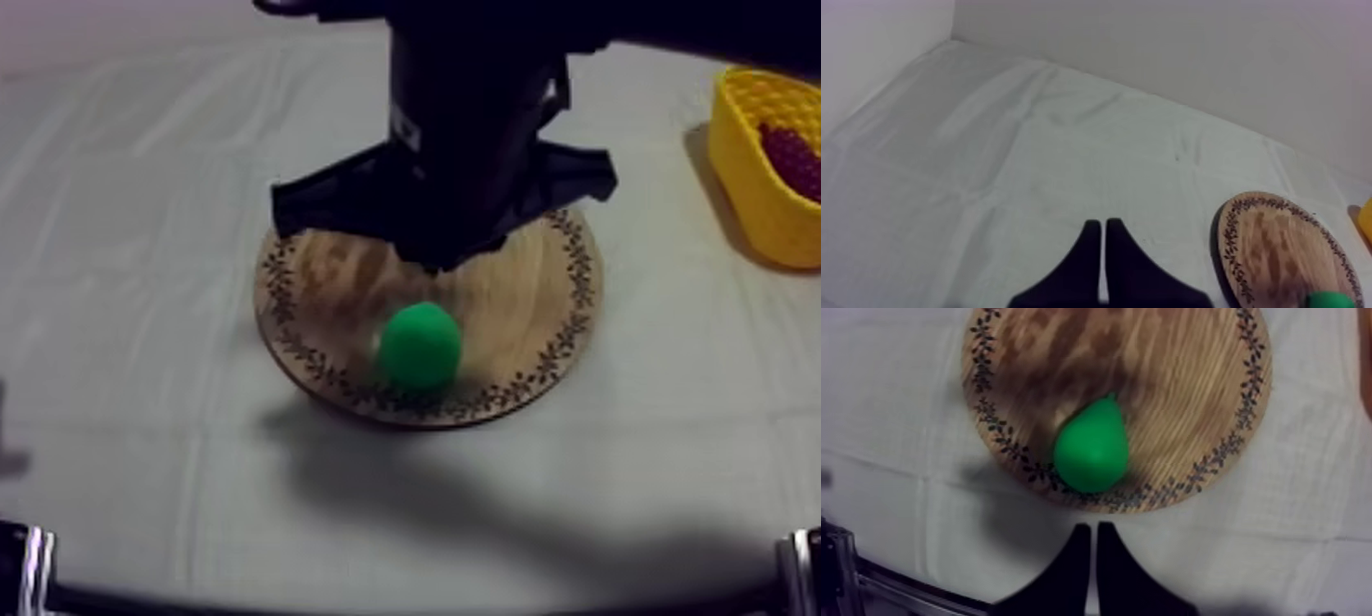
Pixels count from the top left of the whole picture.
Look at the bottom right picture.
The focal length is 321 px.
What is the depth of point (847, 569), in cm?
30.3
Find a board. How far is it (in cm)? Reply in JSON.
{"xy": [1183, 374], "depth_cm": 28.6}
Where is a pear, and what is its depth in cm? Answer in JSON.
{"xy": [1092, 451], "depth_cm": 24.3}
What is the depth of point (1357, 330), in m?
0.284
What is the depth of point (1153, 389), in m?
0.287
